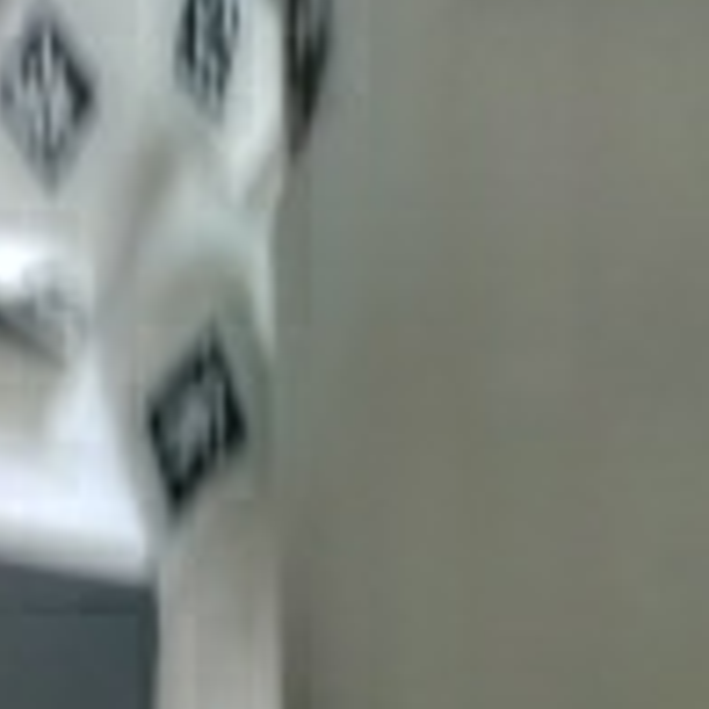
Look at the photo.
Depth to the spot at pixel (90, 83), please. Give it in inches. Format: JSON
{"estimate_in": 11.3}
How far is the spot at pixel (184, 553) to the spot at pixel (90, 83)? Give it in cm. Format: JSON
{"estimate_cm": 8.9}
